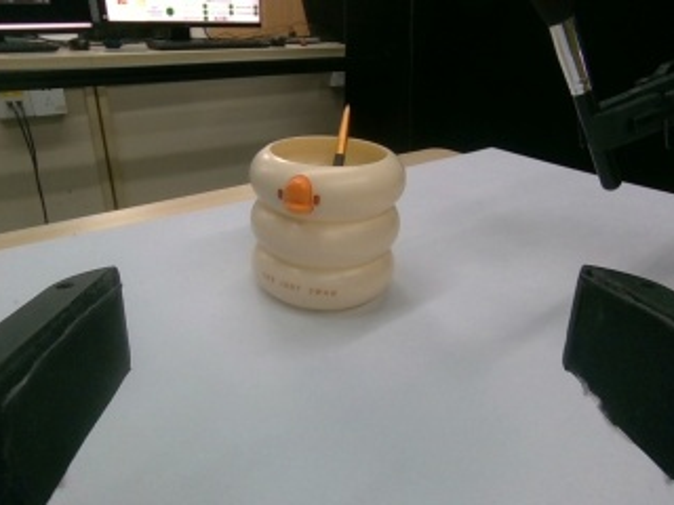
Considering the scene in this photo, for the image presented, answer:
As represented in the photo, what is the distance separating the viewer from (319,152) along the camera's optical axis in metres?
0.338

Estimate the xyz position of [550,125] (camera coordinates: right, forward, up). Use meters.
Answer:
(0.530, 1.181, 0.318)

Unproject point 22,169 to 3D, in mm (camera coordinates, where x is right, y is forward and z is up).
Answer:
(-895, 1224, 237)

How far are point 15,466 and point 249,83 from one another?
5.628ft

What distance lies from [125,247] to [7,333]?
1.121 feet

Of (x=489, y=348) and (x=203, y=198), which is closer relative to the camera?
(x=489, y=348)

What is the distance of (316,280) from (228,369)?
78mm

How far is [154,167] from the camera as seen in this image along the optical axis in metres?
1.506

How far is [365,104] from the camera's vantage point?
150.7 cm

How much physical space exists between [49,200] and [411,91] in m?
1.206

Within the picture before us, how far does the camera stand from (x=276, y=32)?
207.5cm

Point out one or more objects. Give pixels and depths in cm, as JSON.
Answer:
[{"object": "orange shaft", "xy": [342, 135], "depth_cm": 33.0}]

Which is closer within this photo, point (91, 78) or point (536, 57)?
point (91, 78)

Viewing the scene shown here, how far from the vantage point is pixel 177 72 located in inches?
41.72

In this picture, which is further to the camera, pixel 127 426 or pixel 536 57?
pixel 536 57

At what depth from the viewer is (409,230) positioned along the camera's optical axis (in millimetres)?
437

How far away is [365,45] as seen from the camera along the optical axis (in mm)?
1413

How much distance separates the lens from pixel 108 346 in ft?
0.249
